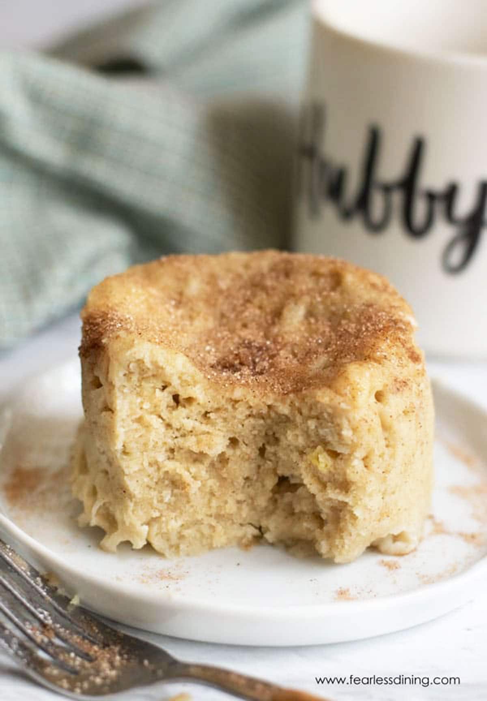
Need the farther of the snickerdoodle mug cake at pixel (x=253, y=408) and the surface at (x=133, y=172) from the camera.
The surface at (x=133, y=172).
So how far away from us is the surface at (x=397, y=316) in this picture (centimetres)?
36.5 centimetres.
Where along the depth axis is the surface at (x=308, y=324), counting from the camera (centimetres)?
36.8 centimetres.
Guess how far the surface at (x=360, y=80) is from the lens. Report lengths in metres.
0.441 metres.
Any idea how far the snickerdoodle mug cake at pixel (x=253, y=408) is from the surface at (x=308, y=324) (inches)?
1.4 inches.
